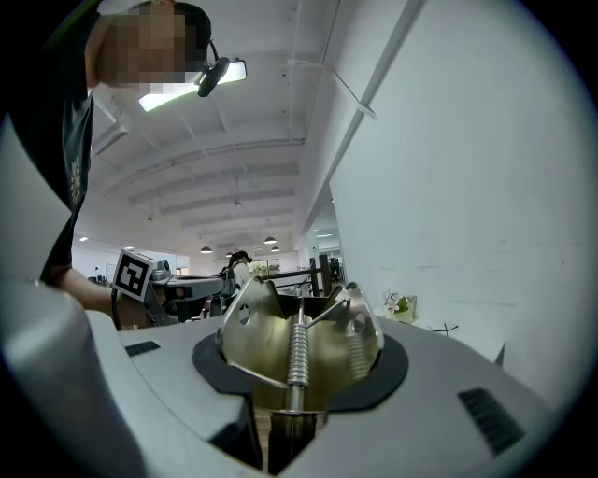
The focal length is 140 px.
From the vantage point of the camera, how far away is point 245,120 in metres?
1.912

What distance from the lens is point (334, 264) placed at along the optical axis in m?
6.362

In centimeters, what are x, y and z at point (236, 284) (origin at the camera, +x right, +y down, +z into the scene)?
(-83.1, 62.5, 169.4)

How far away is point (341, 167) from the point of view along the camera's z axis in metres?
1.359

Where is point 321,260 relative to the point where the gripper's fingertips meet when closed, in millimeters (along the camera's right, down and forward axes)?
(448, 438, 2689)

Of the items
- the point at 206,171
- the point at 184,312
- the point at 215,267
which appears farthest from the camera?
the point at 215,267

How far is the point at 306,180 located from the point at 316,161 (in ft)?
2.946

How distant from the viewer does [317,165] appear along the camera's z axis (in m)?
2.007

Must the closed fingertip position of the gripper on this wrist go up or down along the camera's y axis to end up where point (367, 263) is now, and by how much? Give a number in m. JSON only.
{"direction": "down", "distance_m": 0.173}

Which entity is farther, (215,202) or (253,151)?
(215,202)

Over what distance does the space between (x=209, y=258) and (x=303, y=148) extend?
20.914 feet

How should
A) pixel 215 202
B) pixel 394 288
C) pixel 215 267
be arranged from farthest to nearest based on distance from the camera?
pixel 215 267
pixel 215 202
pixel 394 288

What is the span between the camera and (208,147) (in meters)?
2.120

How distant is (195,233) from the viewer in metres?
5.925

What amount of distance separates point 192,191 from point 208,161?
183.1cm

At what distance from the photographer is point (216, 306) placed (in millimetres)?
1489

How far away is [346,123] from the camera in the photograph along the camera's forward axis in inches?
38.39

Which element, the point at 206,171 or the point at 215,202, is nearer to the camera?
the point at 206,171

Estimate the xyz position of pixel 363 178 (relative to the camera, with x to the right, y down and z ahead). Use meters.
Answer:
(0.505, -0.468, 1.023)

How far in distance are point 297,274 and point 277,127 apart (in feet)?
9.328

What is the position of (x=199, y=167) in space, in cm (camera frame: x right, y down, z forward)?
(-258.9, -178.5, 292.7)

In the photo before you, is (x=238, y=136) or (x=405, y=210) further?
(x=238, y=136)

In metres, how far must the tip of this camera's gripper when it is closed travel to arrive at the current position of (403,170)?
0.873

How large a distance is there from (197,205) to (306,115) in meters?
4.890

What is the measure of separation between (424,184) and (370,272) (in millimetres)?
773

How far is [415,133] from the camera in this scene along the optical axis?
47.5cm

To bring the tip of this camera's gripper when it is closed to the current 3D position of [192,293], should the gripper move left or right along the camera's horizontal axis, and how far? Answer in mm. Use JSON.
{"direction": "left", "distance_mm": 172}
